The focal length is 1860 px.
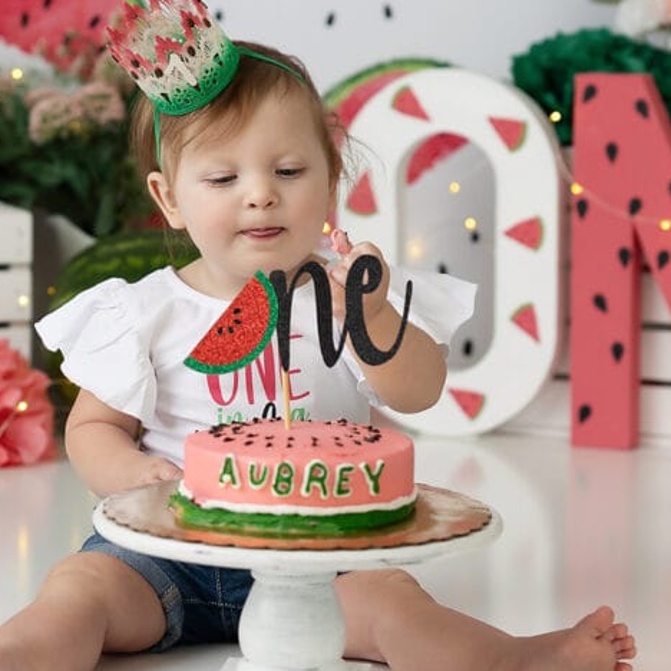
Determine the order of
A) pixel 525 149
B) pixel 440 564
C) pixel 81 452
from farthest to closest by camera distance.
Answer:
pixel 525 149, pixel 440 564, pixel 81 452

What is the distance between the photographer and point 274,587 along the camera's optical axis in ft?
5.98

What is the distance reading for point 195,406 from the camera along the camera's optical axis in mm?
2209

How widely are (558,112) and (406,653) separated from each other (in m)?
1.73

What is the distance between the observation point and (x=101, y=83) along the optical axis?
3755 mm

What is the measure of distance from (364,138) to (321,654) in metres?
1.86

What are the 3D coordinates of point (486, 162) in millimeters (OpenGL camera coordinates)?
(308, 352, -3787)

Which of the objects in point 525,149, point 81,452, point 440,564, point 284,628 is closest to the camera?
point 284,628

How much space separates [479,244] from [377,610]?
1.80 metres

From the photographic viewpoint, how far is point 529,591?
2482 millimetres

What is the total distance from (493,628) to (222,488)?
0.43m

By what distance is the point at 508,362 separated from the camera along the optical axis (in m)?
3.53

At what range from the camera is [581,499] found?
3064mm

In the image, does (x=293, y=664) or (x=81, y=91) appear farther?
(x=81, y=91)

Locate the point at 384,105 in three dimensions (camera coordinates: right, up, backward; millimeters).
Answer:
(95, 442, -3566)

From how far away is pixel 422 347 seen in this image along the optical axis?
6.78 feet

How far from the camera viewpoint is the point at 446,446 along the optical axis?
139 inches

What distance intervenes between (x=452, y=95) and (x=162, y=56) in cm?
155

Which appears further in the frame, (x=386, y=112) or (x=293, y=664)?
(x=386, y=112)

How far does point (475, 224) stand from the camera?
3731 mm

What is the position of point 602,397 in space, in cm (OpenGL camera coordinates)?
(50, -12, -350)

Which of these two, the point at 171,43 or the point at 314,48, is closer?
the point at 171,43

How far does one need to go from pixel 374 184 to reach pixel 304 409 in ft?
4.78
